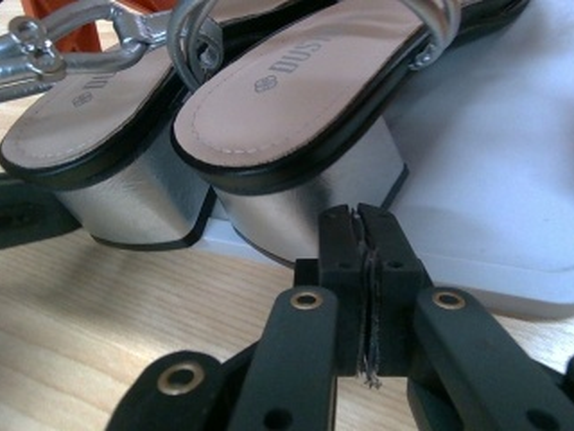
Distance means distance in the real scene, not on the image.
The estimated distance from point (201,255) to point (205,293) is 0.7 inches.
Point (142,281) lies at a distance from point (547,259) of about 5.9 inches.
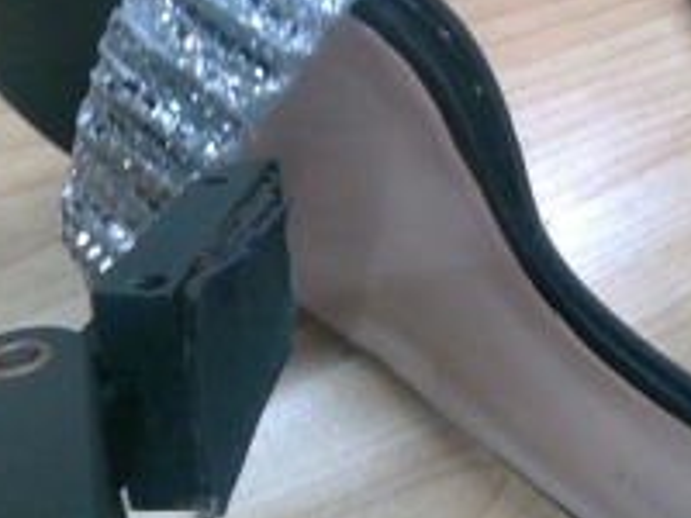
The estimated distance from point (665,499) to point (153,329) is 4.5 inches.
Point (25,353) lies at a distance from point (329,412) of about 4.5 inches.
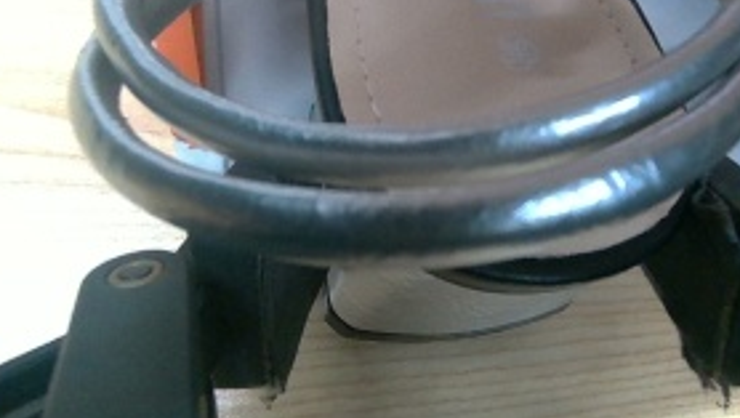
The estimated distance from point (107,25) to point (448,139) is 1.6 inches.
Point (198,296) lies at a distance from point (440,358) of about 2.5 inches.
